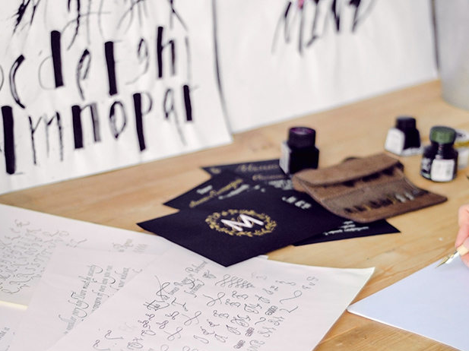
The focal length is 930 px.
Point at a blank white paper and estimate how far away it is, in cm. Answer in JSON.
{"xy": [451, 305], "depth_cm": 75.4}
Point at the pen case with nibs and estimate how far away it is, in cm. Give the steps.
Pixel: (366, 188)
Endpoints: (293, 181), (446, 197)
Apparent size = sqrt((446 - 293)**2 + (197 - 181)**2) = 154 px
Physical size ~ 15.1 cm
Depth = focal length * physical size / apparent size = 930 * 15.1 / 154 = 91.2 cm
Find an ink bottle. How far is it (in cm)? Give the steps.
Pixel: (440, 155)
Endpoints: (437, 181), (444, 126)
Apparent size = sqrt((444 - 437)**2 + (181 - 126)**2) = 55 px
Physical size ~ 5.6 cm
Depth = focal length * physical size / apparent size = 930 * 5.6 / 55 = 94.7 cm
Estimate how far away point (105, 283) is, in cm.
77.0
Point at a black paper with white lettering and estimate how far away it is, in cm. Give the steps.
Pixel: (245, 224)
Endpoints: (141, 227), (339, 216)
Apparent size = sqrt((339 - 141)**2 + (227 - 216)**2) = 198 px
Physical size ~ 18.3 cm
Depth = focal length * physical size / apparent size = 930 * 18.3 / 198 = 86.0 cm
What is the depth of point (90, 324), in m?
0.72
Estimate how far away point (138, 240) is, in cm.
83.7
